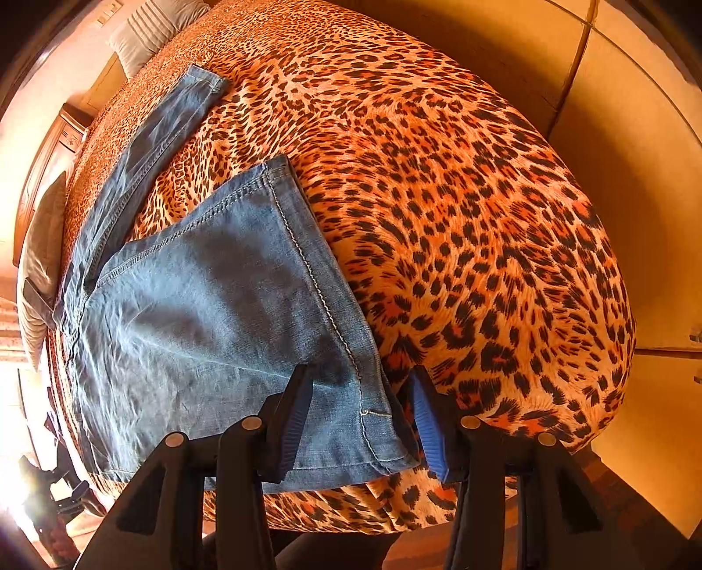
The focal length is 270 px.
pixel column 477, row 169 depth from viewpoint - 5.4 inches.
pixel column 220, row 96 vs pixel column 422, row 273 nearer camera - Pixel column 422, row 273.
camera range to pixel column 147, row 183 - 8.3 inches.
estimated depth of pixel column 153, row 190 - 8.6 inches.
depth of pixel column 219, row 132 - 7.8 inches.
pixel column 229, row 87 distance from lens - 8.5 inches.
